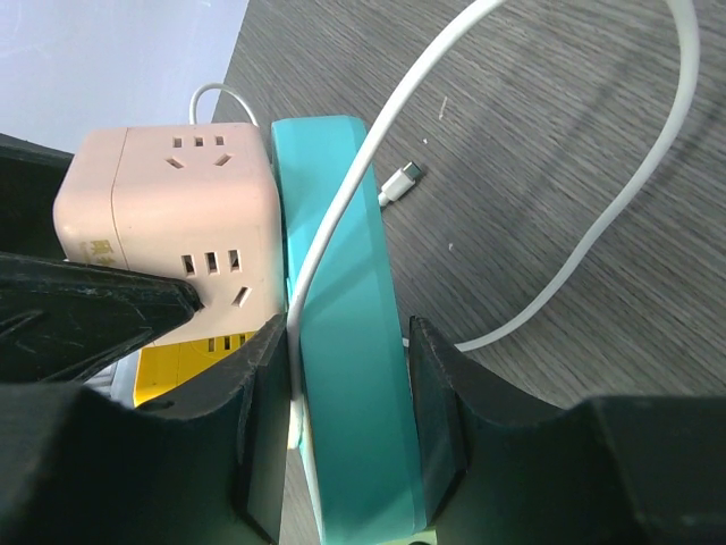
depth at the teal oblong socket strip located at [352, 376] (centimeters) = 12.1
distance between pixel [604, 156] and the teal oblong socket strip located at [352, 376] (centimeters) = 12.1
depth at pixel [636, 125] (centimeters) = 15.2
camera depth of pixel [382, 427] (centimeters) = 11.7
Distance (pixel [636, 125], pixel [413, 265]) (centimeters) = 11.4
